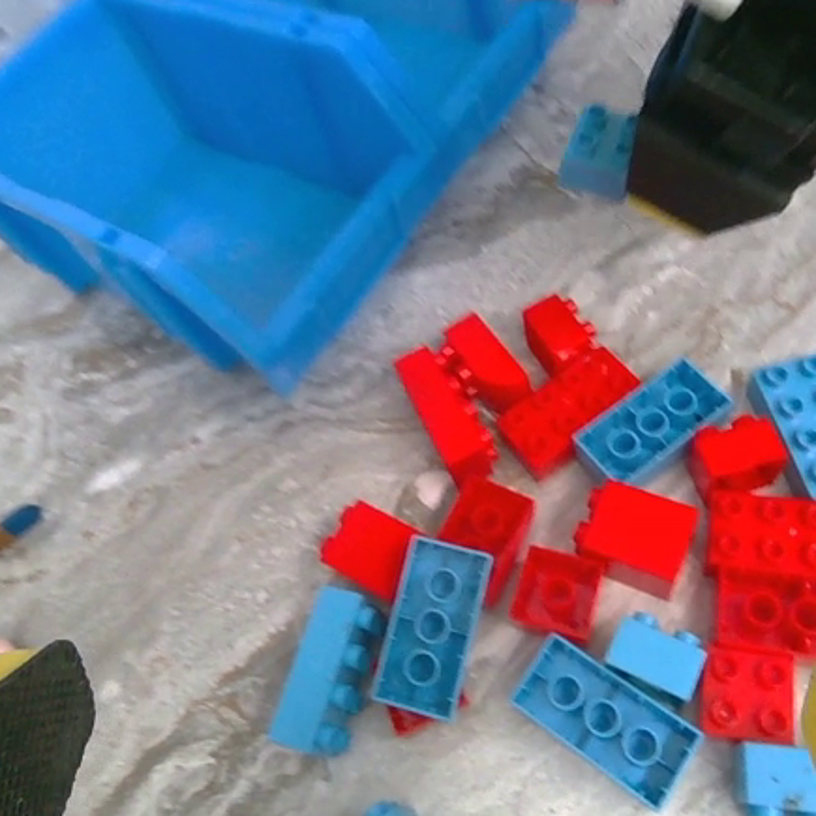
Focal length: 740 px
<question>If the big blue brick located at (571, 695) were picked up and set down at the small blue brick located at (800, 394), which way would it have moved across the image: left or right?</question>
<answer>right</answer>
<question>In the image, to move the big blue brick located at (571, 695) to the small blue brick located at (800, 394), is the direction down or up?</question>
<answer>up</answer>
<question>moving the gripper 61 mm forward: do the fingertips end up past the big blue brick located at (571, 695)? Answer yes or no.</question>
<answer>No</answer>
